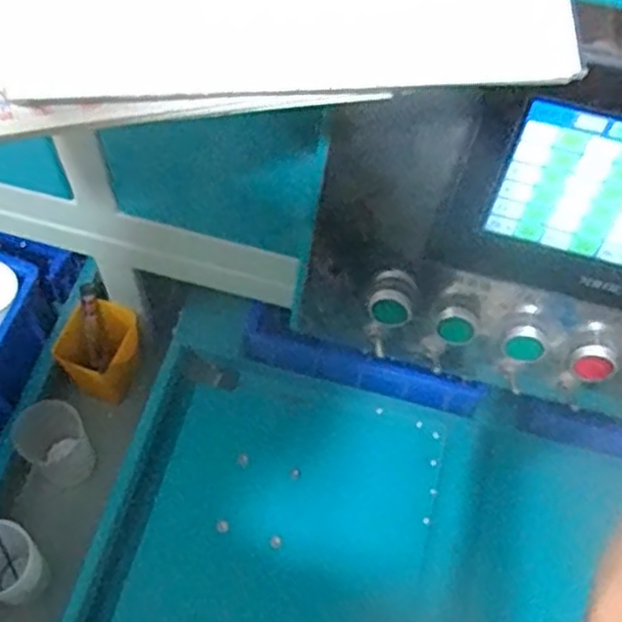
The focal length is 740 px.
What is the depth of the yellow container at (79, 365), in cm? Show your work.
Opposite edges: (101, 298), (101, 400)
Real size ≈ 10.4 cm
Apparent size = 400 - 298 = 102 px
Distance = focal length * real size / apparent size = 740 * 10.4 / 102 = 75.5 cm
